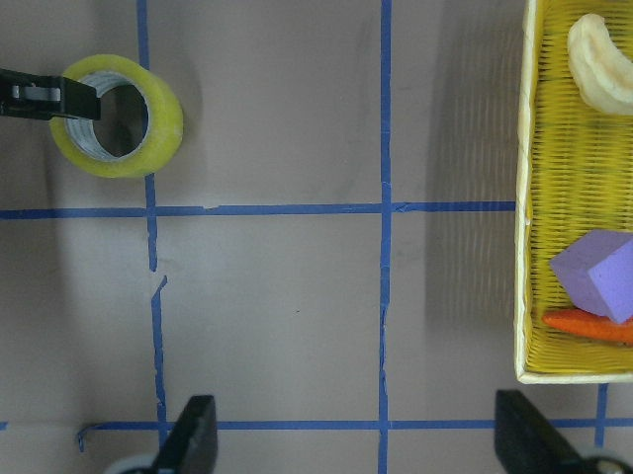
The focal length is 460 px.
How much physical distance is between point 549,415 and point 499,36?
0.401 meters

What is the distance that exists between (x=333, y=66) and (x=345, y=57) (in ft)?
0.047

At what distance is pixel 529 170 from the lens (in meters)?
0.399

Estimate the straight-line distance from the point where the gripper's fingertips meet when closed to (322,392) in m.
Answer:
0.357

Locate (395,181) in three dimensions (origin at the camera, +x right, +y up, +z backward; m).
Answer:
(0.079, 0.058, -0.468)

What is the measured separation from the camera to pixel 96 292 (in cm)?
49.0

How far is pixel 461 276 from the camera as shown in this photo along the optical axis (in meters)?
0.480

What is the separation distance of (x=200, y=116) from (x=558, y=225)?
14.85 inches

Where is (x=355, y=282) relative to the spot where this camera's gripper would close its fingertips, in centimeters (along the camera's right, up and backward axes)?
(2.7, 1.1, -32.3)

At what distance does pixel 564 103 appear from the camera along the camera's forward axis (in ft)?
1.470

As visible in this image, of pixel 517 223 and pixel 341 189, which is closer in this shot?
pixel 517 223

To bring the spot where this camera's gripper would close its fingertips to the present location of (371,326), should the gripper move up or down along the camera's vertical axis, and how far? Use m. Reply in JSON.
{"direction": "down", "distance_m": 0.036}

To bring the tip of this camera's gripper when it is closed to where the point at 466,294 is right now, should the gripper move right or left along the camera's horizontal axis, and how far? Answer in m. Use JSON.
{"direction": "right", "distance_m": 0.144}

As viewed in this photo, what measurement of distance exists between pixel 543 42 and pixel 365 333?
0.339 meters

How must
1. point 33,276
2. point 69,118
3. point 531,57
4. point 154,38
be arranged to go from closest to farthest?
1. point 531,57
2. point 69,118
3. point 154,38
4. point 33,276

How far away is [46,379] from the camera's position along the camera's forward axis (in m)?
0.505

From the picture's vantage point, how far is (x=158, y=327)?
0.494m

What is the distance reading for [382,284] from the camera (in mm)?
483

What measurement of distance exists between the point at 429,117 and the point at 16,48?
1.382 ft

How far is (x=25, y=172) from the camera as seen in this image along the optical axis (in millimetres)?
475

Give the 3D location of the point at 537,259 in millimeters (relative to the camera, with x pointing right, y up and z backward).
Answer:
(222, -21, -463)

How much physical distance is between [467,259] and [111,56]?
39.4cm

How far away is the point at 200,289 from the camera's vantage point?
1.599ft

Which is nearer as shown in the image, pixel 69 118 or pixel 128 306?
pixel 69 118

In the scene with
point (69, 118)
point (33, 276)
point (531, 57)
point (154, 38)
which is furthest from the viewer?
point (33, 276)

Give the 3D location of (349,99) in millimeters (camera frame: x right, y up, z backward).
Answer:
(32, 139, -458)

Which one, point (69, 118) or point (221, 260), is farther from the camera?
point (221, 260)
